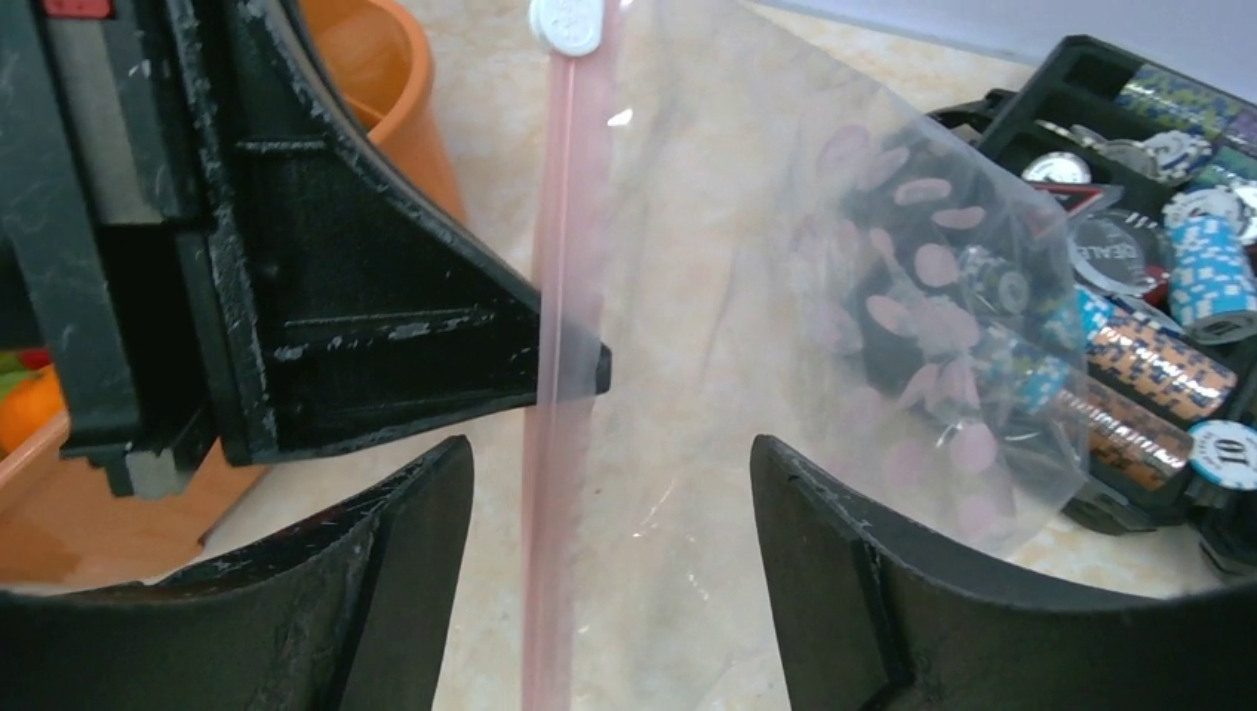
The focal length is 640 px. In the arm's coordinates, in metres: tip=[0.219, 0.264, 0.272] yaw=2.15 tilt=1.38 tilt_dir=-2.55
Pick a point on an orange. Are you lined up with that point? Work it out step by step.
Orange: at (33, 403)
Spot straight below the gripper: (649, 610)
Offset right in the image ~ -0.353 m
Offset up in the image ~ 0.104 m
Image right, in the arm's axes = (cos(yaw), sin(yaw)) = (cos(2.15), sin(2.15)) = (-0.547, 0.837)
Image up, in the arm's axes = (-sin(yaw), cos(yaw)) = (-0.837, -0.547)
Move = offset right * image right + offset up * image up = -0.353 * (-0.547, 0.837) + 0.104 * (-0.837, -0.547) = (0.106, -0.352) m
Target = tip + move = (0.219, 0.264) + (0.106, -0.352) = (0.325, -0.088) m
Length of the move = sqrt(0.106**2 + (-0.352)**2) = 0.368 m
Lined up (within 0.02 m)? 0.368 >= 0.02, so no
